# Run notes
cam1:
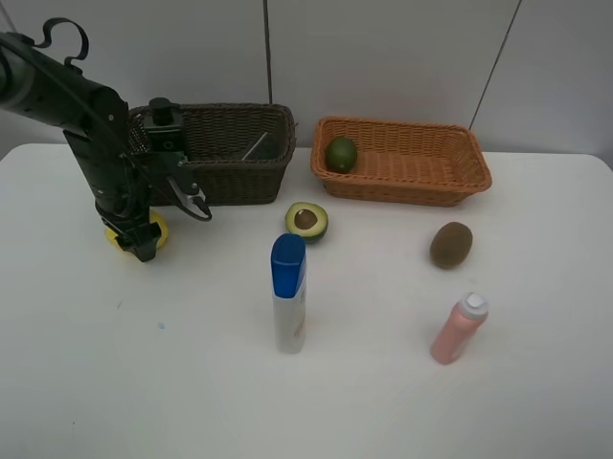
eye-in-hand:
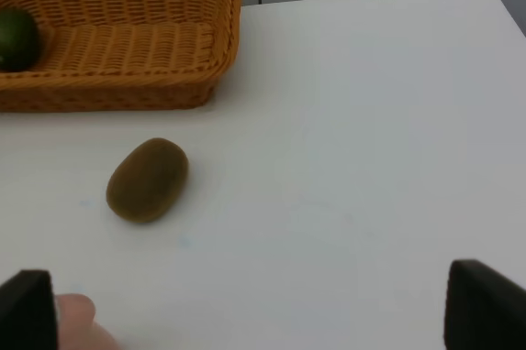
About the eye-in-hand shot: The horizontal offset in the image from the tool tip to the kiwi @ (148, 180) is 63 millimetres left.
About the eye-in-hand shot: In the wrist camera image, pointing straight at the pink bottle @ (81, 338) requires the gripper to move down.
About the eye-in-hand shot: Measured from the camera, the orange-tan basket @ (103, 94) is 538 millimetres away.
